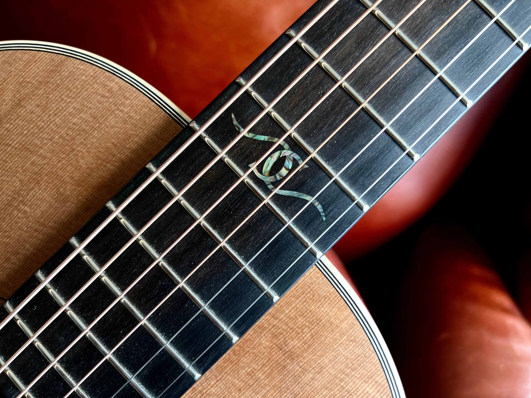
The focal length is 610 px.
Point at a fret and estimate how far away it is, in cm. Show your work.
Pixel: (136, 312)
Edges: (69, 240), (198, 378)
Size in the image = √((198 − 69)² + (378 − 240)²) = 189 px
True size ≈ 5.6 cm
Depth = focal length × true size ÷ size in the image = 610 × 5.6 ÷ 189 = 18.1 cm
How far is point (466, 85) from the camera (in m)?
0.183
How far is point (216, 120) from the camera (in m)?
0.185
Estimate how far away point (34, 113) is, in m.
0.196
